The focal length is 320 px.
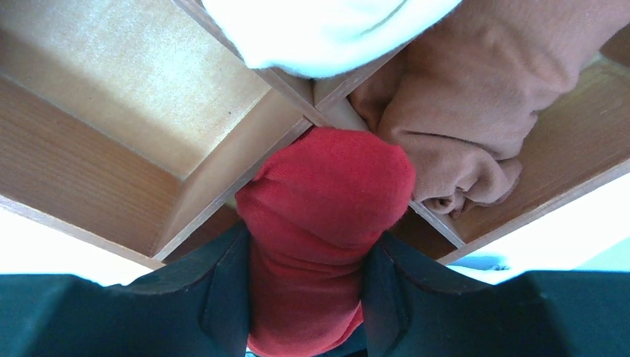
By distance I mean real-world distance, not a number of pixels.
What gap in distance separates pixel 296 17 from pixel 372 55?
19 mm

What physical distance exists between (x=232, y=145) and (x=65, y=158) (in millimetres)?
62

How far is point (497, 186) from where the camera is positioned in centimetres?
11.5

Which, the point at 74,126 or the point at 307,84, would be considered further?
the point at 74,126

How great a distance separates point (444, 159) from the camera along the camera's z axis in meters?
0.11

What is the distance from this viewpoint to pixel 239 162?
0.11 m

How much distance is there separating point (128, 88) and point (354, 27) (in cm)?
10.2

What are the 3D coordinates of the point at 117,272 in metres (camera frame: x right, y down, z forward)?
(-0.121, 0.058, 0.198)

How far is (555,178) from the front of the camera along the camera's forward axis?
0.12 m

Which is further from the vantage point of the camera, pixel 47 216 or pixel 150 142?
pixel 150 142

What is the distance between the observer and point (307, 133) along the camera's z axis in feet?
0.31

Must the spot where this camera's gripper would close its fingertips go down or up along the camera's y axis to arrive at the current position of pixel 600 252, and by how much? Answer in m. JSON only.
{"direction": "down", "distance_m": 0.033}

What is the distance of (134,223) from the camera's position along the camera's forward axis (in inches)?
5.01

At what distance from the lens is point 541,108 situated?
102mm

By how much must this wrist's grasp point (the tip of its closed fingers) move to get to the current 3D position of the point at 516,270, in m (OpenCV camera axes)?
(0.149, 0.048, 0.079)

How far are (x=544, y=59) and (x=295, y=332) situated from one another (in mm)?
111

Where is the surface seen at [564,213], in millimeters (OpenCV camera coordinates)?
(150, 21, 190)

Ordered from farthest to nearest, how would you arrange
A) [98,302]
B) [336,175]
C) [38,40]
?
1. [38,40]
2. [336,175]
3. [98,302]

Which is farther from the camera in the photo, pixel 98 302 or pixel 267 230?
pixel 267 230

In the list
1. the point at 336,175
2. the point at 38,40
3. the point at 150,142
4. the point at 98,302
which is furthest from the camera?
the point at 150,142

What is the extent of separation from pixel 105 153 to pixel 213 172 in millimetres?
49

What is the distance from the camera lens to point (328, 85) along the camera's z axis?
8.9cm

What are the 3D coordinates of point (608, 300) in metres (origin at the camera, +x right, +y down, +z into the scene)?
(0.030, 0.012, 0.032)

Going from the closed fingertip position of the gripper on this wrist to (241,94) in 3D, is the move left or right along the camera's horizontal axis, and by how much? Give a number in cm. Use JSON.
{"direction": "left", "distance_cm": 2.6}

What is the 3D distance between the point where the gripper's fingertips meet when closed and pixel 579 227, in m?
0.18

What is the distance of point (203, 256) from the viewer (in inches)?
3.48

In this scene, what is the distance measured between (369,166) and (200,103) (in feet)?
0.26
